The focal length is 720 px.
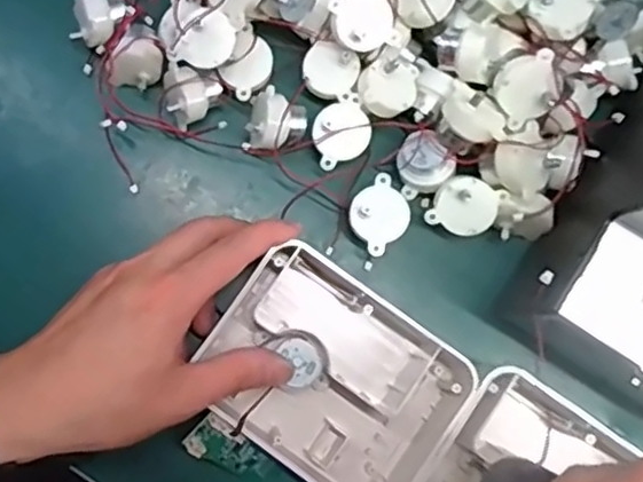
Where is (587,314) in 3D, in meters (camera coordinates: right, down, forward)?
(0.121, 0.033, 0.363)

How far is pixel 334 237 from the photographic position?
0.43 metres

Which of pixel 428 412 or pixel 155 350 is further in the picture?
pixel 428 412

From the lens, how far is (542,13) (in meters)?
0.41

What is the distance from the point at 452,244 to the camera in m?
0.44

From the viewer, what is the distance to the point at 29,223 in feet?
1.41

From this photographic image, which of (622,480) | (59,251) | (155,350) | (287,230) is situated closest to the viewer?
(622,480)

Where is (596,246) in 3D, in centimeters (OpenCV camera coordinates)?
(12.7, 0.2, 36.6)

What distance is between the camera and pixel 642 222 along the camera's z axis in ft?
1.20

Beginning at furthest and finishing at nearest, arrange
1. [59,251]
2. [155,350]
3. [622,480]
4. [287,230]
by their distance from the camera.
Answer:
[59,251]
[287,230]
[155,350]
[622,480]

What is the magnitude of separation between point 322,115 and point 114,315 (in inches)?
6.50

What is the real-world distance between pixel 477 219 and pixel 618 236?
2.89 inches

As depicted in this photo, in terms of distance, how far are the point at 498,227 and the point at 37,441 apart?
0.885 ft

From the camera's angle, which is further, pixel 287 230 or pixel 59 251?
pixel 59 251

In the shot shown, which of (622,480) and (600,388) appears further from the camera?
(600,388)

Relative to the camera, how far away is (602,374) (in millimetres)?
383

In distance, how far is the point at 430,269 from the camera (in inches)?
17.25

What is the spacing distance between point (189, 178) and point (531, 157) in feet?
0.62

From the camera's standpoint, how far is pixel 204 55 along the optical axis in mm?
383

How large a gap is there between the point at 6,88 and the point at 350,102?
210 millimetres

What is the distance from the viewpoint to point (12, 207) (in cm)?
43.2

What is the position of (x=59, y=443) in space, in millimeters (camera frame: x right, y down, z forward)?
(-118, 91, 315)

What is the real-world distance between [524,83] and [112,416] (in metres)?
0.27
